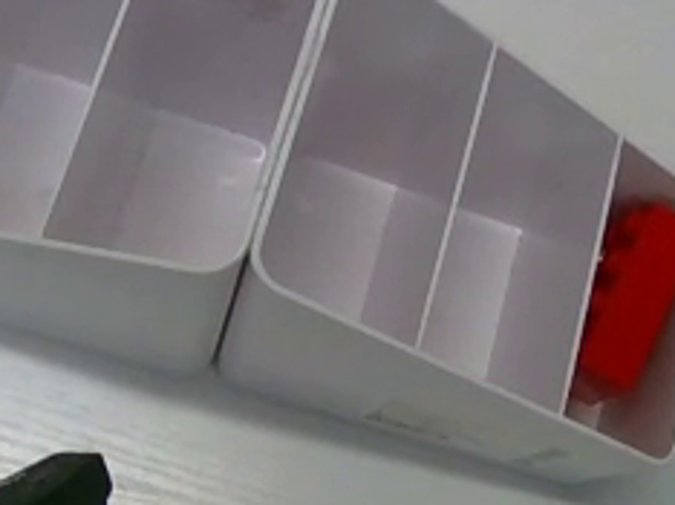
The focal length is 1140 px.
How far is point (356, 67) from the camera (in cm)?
34.0
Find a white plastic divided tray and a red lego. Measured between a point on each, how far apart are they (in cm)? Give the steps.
White plastic divided tray: pixel (21, 119), depth ~ 38.5 cm
Red lego: pixel (647, 249), depth ~ 37.1 cm
Offset in the image plane ~ 21.6 cm
Depth offset = 38.5 - 37.1 = 1.4 cm
Straight-line distance = sqrt(offset in the image plane**2 + depth offset**2) = sqrt(21.6**2 + 1.4**2) = 21.6 cm
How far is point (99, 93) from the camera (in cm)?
28.4
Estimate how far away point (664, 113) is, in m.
0.46
